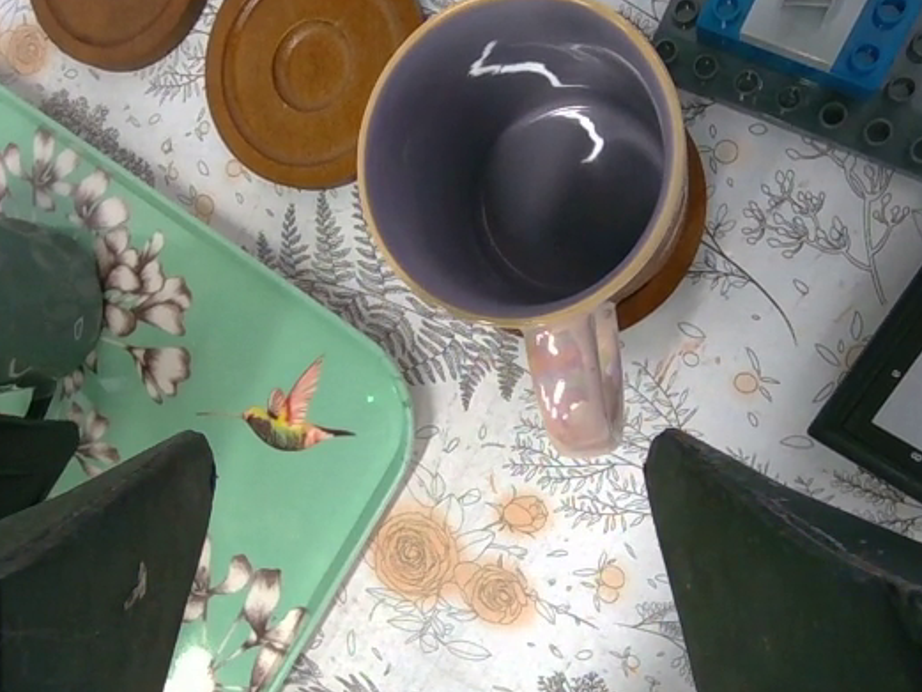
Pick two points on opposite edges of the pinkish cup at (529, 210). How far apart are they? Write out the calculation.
Real size ≈ 8.5 cm
Edge pixels: (357, 158), (665, 252)
Size in pixels = √((665 − 357)² + (252 − 158)²) = 322 px
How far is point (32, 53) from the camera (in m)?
0.405
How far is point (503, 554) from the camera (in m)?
0.336
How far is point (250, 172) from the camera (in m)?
0.365
